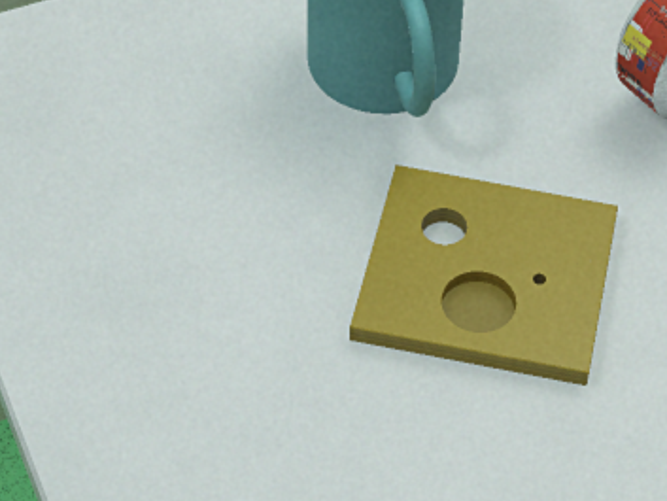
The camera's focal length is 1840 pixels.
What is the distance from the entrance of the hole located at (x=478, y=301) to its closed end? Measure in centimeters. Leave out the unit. 0.8
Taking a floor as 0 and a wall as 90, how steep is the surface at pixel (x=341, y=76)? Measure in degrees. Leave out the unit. 90
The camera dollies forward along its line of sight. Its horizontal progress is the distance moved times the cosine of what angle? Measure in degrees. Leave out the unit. 53
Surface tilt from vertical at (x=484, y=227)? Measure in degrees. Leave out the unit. 90
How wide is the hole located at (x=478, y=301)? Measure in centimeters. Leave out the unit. 3.3
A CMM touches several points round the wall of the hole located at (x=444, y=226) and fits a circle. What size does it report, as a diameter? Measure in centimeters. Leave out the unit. 2.1
